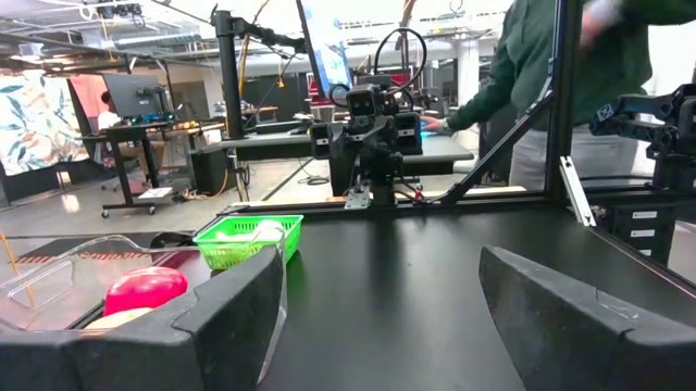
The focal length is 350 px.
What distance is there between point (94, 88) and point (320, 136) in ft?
17.79

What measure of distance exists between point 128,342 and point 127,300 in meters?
0.41

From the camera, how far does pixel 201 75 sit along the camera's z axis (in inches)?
202.90

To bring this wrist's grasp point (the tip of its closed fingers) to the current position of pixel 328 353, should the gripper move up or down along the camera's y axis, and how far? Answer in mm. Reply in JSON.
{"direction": "down", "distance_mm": 141}

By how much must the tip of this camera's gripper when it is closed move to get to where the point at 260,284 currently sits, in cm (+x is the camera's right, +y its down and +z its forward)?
(-3.2, 0.2, -2.4)

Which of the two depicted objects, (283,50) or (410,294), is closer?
(410,294)

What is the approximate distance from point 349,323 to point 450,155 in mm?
795

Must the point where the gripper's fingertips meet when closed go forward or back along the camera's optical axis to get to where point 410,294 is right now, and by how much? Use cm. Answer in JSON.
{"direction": "forward", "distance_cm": 34.8}

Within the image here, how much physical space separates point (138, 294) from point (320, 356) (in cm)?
21.3

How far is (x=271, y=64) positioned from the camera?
4.66 m

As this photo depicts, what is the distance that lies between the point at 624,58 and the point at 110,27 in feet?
20.08

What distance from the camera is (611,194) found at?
721mm

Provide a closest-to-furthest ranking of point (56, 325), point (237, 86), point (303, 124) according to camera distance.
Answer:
point (56, 325) → point (237, 86) → point (303, 124)

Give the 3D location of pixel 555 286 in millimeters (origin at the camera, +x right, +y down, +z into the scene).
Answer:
(45, 19, 76)

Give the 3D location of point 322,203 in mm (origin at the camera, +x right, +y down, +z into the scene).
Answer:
(-69, 11, 848)

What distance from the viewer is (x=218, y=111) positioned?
5.18 m

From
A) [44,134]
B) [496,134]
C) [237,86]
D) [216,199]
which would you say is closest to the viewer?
[237,86]

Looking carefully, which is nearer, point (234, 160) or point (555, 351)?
point (555, 351)

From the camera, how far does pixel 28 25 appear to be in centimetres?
465.5

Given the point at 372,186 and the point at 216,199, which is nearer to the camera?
the point at 372,186

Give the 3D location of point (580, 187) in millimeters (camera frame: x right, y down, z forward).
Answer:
(441, -23, 673)

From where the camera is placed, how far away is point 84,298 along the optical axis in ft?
1.40

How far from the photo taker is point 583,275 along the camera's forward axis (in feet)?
1.52

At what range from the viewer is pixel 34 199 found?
4.94 m

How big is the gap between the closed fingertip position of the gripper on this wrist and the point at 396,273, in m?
0.42

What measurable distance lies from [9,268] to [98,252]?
3231 millimetres

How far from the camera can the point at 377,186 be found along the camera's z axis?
77.1cm
